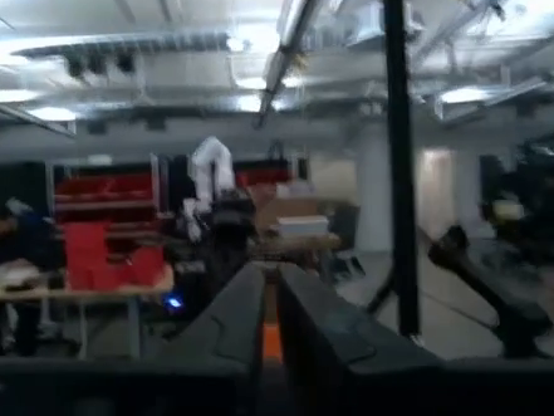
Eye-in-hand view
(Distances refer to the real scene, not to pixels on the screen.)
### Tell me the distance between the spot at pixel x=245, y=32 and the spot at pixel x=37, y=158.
2.89 meters

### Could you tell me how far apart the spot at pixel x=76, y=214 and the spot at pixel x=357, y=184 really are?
3.30 meters

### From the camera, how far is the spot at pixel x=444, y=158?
4.77 meters

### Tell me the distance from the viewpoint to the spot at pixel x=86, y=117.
4.71 meters

